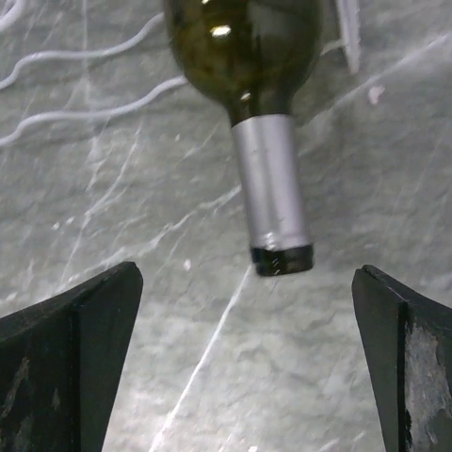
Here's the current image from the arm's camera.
Input: If the gripper moves 5.6 cm in the direction it points, is it still short of the dark green wine bottle at x=244, y=41, or not? Answer in JSON.
Output: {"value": true}
Input: I need to line up with the dark green wine bottle at x=244, y=41. How far sideways? Use cm. Answer in JSON. Use signs: + is right.
Output: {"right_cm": -0.2}
